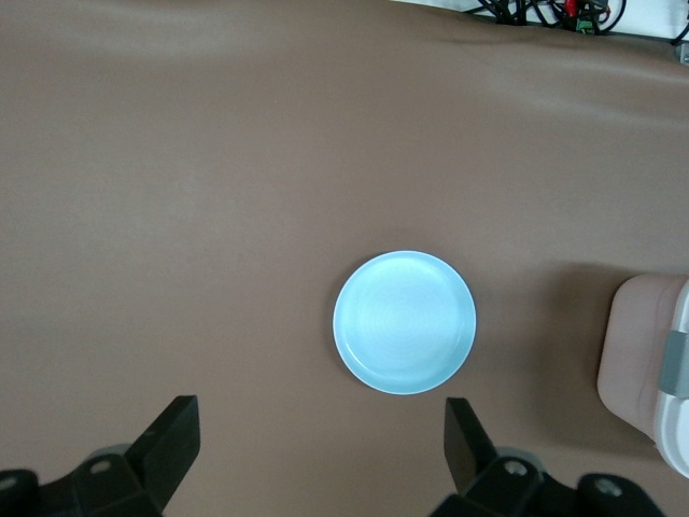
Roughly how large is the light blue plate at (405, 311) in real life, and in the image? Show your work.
True size ≈ 18.5 cm
Edges: (404, 251), (404, 393)
Apparent size = 393 - 251 = 142 px
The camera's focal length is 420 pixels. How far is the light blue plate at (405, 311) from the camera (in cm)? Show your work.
Depth = focal length × true size / apparent size = 420 × 18.5 / 142 = 54.7 cm
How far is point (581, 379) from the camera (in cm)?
57.3
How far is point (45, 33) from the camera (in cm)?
51.4
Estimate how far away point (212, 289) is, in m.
0.535
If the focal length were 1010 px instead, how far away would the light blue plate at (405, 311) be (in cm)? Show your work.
Depth = focal length × true size / apparent size = 1010 × 18.5 / 142 = 131.6 cm
